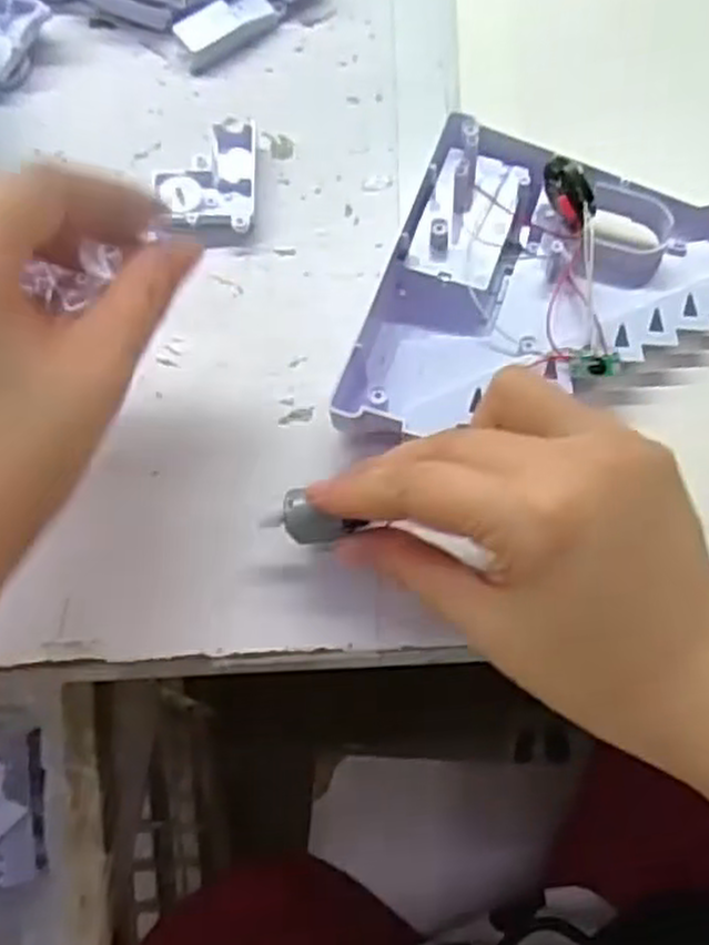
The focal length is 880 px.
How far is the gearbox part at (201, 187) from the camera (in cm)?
36.7
